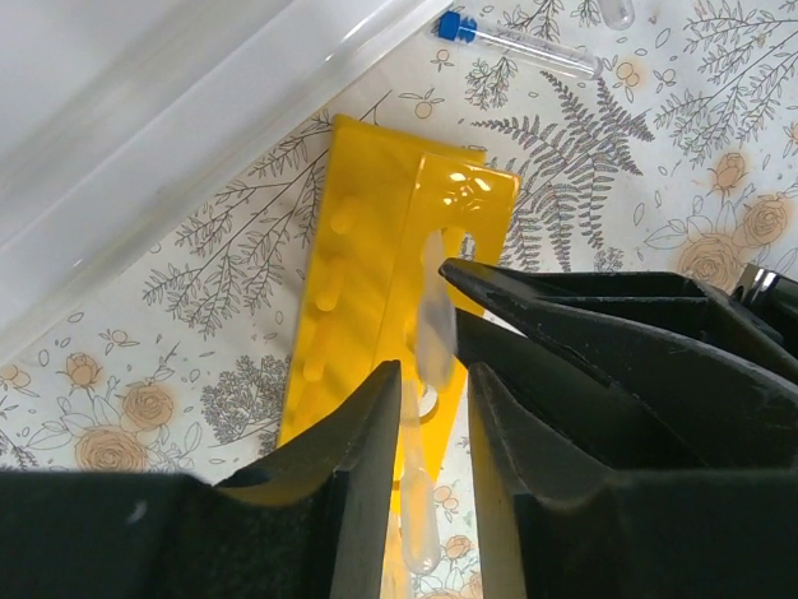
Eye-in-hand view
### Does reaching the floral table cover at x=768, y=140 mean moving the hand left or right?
From what I can see, right.

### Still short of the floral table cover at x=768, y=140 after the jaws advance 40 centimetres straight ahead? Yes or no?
No.

